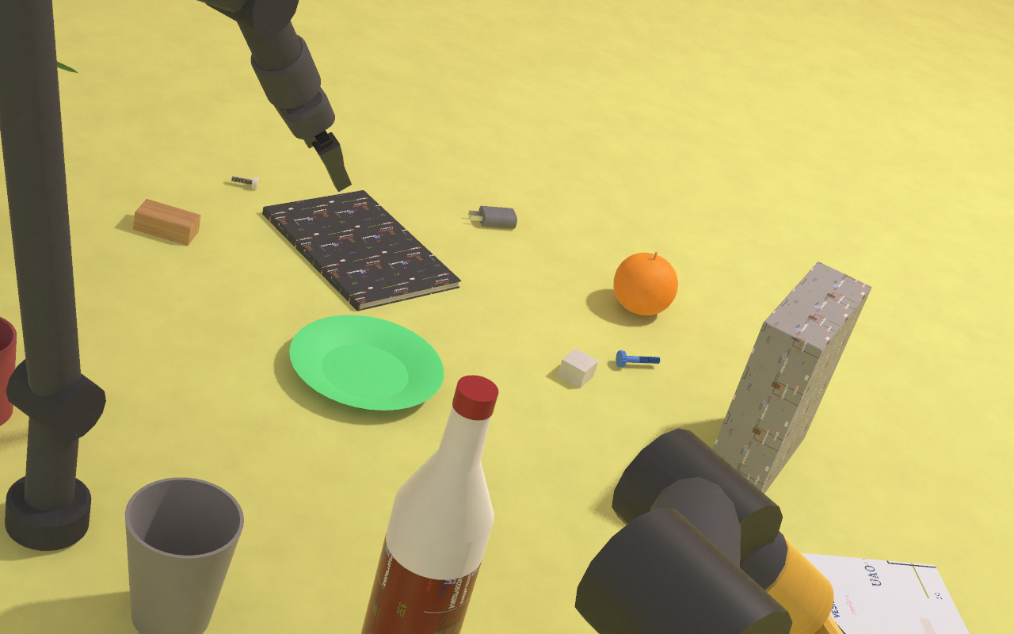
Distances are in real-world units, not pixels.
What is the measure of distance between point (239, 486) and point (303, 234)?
1.451ft

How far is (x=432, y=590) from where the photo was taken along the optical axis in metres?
1.053

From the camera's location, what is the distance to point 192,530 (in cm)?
115.3

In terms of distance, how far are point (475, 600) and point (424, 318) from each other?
0.429 meters

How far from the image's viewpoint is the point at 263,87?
1.173 metres

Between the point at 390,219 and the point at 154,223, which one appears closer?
the point at 154,223

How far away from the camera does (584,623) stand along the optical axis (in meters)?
1.258

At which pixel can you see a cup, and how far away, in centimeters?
[182, 530], 115.3 centimeters

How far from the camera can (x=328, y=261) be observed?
162.6cm

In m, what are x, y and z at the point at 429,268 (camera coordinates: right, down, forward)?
(-0.091, -0.057, 1.665)

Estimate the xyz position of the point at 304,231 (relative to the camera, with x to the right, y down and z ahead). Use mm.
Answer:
(-239, -101, 1669)

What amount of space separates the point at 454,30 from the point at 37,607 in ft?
4.553

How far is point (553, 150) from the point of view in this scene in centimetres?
201.9

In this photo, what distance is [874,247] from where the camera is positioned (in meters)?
2.002

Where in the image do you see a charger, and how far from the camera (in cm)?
(495, 217), 178.8 cm

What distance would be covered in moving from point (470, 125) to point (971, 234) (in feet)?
2.514

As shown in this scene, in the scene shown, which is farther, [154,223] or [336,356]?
[154,223]

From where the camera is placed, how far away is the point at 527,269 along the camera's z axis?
5.688 feet
